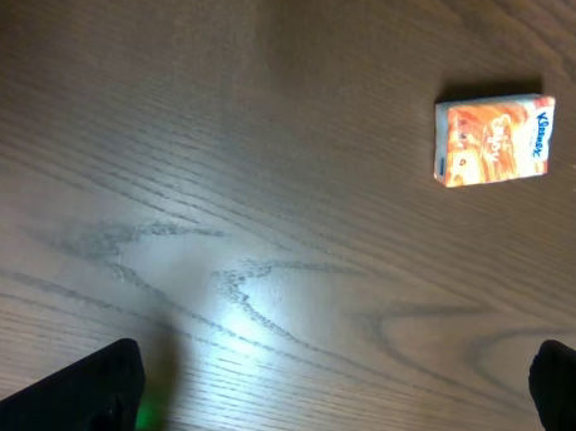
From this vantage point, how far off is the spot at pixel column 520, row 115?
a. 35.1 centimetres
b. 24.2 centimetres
b
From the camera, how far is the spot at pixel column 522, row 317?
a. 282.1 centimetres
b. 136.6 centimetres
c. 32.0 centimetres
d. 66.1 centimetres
c
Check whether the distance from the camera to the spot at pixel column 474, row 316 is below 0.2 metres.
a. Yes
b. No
b
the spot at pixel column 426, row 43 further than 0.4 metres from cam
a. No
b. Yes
a
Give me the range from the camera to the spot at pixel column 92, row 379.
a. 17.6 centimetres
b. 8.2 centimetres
b
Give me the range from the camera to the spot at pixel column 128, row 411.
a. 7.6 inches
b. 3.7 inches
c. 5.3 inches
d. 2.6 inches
b
